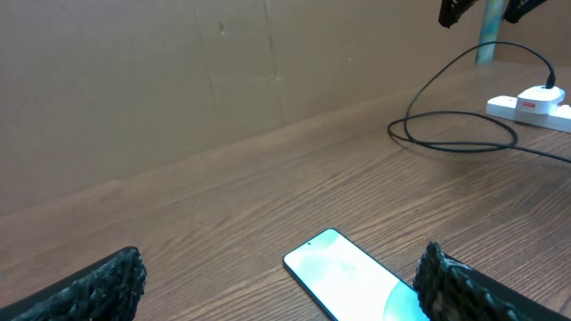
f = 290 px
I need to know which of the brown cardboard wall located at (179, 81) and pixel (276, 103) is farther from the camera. Pixel (276, 103).
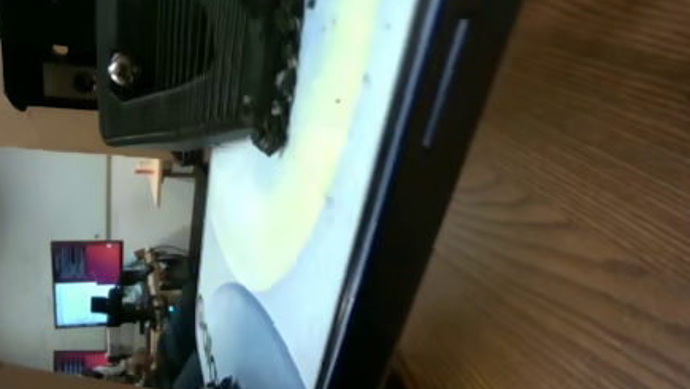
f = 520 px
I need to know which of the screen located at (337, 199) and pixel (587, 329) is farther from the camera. Pixel (587, 329).
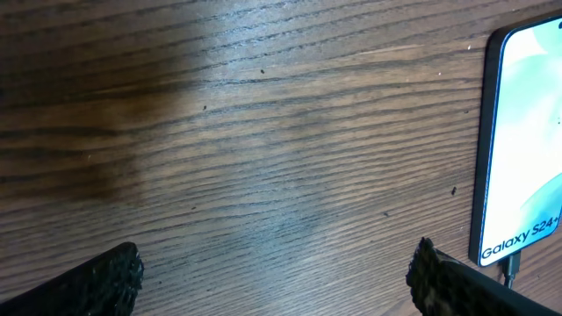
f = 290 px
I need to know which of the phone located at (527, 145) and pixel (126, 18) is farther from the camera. The phone located at (527, 145).
